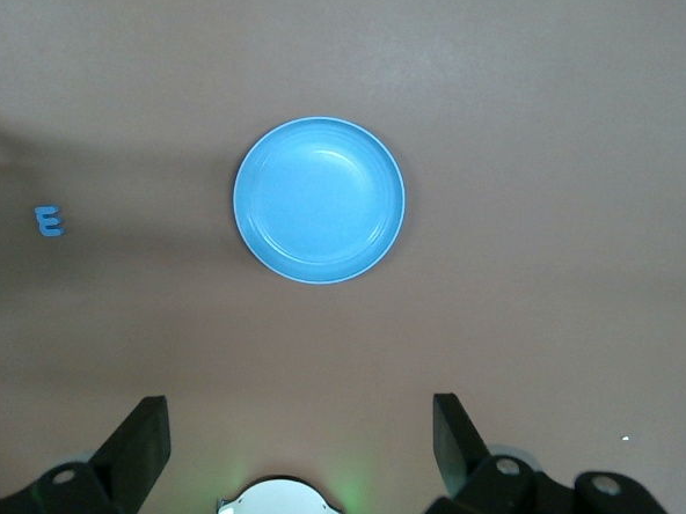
Is the blue plate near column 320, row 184 within a radius of 940 mm around the gripper fingertips? Answer yes or no. Answer: yes
